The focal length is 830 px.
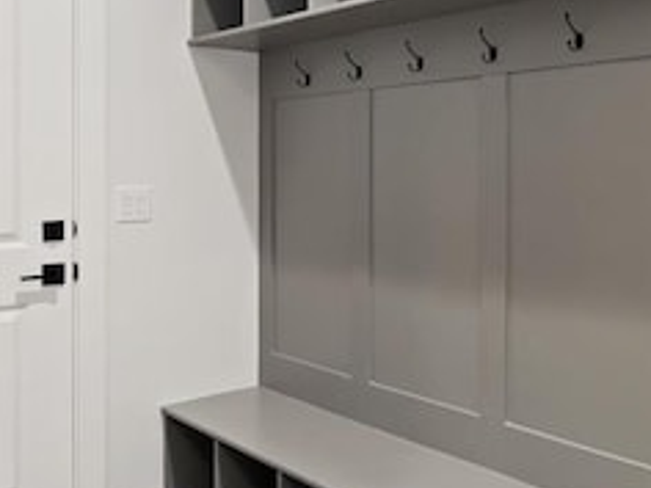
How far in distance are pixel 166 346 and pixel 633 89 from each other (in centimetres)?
183

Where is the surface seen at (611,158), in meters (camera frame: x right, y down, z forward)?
(0.70, -0.21, 1.96)

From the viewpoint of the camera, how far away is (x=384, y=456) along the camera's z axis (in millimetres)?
2464

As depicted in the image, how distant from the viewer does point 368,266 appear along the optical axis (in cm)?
269

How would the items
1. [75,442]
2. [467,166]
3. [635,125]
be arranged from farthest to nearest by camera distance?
[75,442] > [467,166] > [635,125]

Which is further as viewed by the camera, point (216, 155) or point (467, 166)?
point (216, 155)

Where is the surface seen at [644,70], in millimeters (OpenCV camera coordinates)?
(761, -413, 1870)

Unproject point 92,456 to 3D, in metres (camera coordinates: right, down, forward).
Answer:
(-0.73, 0.67, 2.87)

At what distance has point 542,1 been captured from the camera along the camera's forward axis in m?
2.06

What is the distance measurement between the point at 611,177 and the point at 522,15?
506 millimetres

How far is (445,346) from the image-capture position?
2.44m

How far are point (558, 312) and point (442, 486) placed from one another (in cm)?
55

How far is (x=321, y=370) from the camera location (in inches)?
115

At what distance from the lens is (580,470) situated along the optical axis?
207 cm

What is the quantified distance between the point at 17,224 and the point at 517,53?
1605mm

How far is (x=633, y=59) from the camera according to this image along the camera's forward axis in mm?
1890

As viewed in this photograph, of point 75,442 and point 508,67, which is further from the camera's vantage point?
point 75,442

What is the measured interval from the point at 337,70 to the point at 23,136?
1.00 metres

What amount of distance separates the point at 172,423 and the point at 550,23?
1.87 m

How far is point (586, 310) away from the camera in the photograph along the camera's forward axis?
2042mm

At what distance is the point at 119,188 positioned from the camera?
285 centimetres

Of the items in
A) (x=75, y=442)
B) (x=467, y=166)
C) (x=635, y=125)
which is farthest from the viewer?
(x=75, y=442)

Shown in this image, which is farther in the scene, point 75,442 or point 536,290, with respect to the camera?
point 75,442
